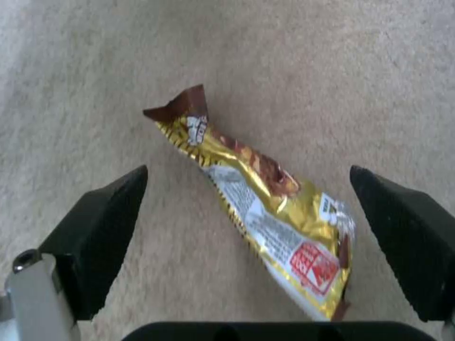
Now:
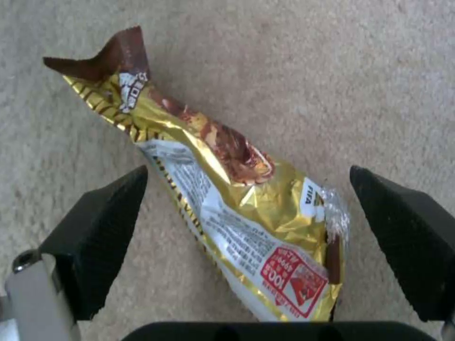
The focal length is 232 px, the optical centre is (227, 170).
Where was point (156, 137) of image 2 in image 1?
[216, 163]
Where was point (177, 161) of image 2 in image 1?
[227, 180]
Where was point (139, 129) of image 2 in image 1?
[204, 157]
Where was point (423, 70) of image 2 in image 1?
[413, 111]
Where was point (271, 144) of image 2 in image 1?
[296, 167]
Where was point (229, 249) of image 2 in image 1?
[266, 244]
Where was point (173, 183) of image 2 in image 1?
[223, 196]
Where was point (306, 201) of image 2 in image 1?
[323, 210]
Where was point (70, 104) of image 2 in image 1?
[144, 136]
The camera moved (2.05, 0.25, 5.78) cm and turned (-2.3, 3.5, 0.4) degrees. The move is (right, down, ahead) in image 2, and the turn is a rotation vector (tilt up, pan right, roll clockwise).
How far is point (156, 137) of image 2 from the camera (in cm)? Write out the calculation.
In image 1: (216, 163)
Lens distortion: small, but non-square pixels can throw off triangulation
Estimated depth ≈ 13.3 cm
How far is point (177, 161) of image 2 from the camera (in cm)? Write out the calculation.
In image 1: (227, 180)
Lens distortion: small
Without the rotation = (227, 180) rotated by (2.3, -3.5, -0.4) degrees = (213, 171)
Disparity in x = 213 - 177 = 36 px
Pixels from centre = 213 - 227 = -14 px
Depth = (focal length * move right - pixels from centre * move ahead) / disparity = (232 * 2.05 - (-14) * 5.78) / 36 = (475.6 - (-80.92)) / 36 = 556.52 / 36 = 15.5 cm
